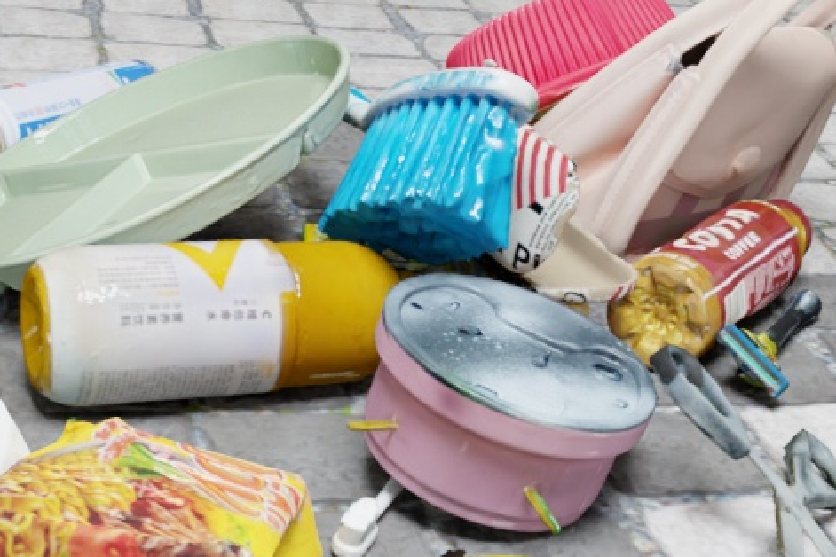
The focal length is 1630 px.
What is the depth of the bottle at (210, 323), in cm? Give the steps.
Edge pixels: (18, 307), (398, 280)
Physical size across the line of sight ≈ 16.8 cm
Size in pixels = √((398 - 18)² + (307 - 280)²) = 381 px
Depth = focal length · physical size / size in pixels = 1630 · 16.8 / 381 = 71.9 cm
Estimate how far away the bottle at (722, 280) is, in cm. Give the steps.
Edge pixels: (624, 342), (799, 207)
Physical size across the line of sight ≈ 11.7 cm
Size in pixels = √((799 - 624)² + (342 - 207)²) = 221 px
Depth = focal length · physical size / size in pixels = 1630 · 11.7 / 221 = 86.3 cm
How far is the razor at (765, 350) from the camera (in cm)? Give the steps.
Edge pixels: (804, 287), (756, 395)
Physical size across the line of sight ≈ 6.1 cm
Size in pixels = √((804 - 756)² + (395 - 287)²) = 118 px
Depth = focal length · physical size / size in pixels = 1630 · 6.1 / 118 = 84.3 cm
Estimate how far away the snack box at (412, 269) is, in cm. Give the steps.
Edge pixels: (299, 234), (594, 312)
Physical size across the line of sight ≈ 15.4 cm
Size in pixels = √((594 - 299)² + (312 - 234)²) = 305 px
Depth = focal length · physical size / size in pixels = 1630 · 15.4 / 305 = 82.3 cm
